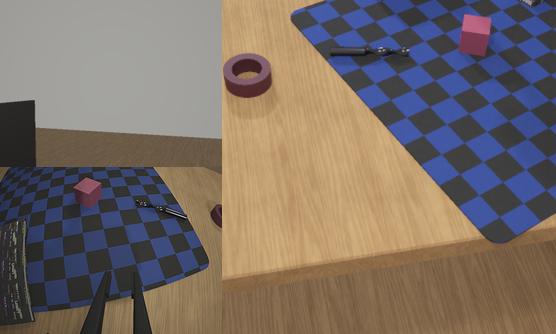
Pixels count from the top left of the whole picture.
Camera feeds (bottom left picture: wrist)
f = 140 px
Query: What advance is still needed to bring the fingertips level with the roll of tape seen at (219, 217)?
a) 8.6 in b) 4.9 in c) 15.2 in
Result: b
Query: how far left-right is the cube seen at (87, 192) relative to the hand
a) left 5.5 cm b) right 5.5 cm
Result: a
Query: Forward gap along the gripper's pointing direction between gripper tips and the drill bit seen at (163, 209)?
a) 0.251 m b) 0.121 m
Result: b
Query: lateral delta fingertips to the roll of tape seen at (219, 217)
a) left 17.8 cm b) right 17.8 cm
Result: b
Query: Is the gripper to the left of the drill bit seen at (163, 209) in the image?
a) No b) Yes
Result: b
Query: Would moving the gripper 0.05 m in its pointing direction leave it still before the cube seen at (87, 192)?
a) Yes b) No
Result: a
